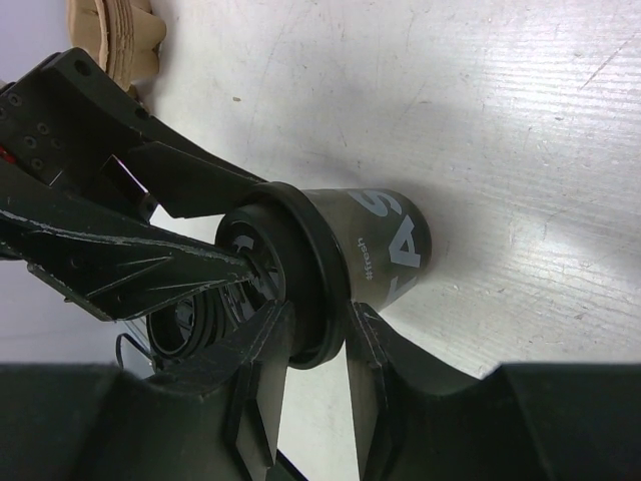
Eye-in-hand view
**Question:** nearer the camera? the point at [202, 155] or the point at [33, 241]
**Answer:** The point at [33, 241].

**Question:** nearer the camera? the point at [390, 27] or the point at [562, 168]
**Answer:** The point at [562, 168].

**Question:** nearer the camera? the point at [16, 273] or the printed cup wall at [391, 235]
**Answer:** The printed cup wall at [391, 235].

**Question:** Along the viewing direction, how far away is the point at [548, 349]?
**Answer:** 0.193 meters.

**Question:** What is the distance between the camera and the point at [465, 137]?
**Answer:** 0.202 meters.

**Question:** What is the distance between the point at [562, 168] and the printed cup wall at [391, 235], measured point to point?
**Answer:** 0.081 meters.

